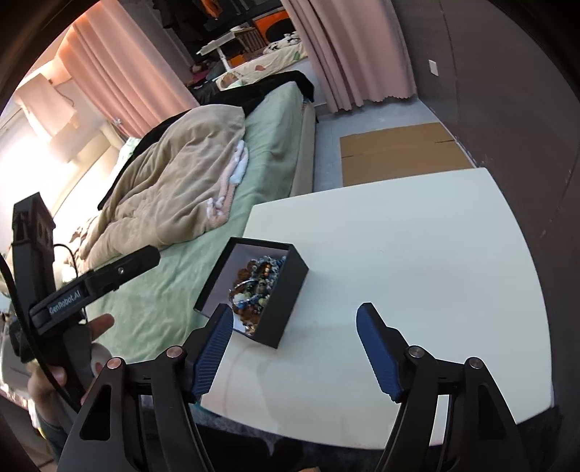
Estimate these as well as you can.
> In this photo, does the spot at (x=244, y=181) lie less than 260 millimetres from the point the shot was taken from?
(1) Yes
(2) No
2
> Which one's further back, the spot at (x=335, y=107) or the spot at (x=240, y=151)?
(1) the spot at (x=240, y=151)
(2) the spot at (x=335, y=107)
2
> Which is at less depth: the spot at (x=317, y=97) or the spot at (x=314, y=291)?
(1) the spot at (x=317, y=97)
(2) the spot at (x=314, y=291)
2
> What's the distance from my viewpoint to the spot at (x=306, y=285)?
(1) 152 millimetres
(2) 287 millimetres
2
